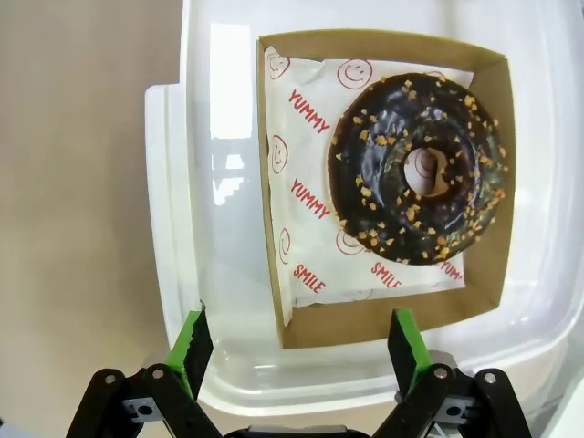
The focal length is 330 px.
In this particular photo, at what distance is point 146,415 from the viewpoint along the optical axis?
0.289 ft

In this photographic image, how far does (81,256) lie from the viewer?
17.1 centimetres

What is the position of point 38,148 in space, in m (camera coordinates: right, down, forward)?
(-0.152, -0.047, 0.152)

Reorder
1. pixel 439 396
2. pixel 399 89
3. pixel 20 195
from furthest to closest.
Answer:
pixel 20 195
pixel 399 89
pixel 439 396

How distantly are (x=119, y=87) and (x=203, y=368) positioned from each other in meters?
0.15

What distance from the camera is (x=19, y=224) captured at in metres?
0.16

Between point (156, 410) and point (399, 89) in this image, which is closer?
point (156, 410)

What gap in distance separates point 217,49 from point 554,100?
0.23 m

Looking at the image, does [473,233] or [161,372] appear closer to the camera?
[161,372]

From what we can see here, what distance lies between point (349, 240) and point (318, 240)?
0.02 metres

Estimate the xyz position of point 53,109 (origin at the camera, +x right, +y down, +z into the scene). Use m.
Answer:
(-0.140, -0.068, 0.148)

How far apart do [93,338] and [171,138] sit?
14.6cm

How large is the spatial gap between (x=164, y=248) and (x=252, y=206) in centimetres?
4.8

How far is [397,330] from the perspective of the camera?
0.12m

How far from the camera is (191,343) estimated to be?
11.2cm

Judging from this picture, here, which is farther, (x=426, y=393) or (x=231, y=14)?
(x=231, y=14)

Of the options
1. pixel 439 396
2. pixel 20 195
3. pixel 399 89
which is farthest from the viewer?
pixel 20 195

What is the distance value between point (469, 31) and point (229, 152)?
161 millimetres

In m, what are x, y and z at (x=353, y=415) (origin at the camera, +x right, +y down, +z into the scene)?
(0.046, 0.141, 0.217)

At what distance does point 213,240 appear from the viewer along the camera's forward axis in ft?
0.54

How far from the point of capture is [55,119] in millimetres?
150

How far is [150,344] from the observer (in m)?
0.19

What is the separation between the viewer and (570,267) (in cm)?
20.2
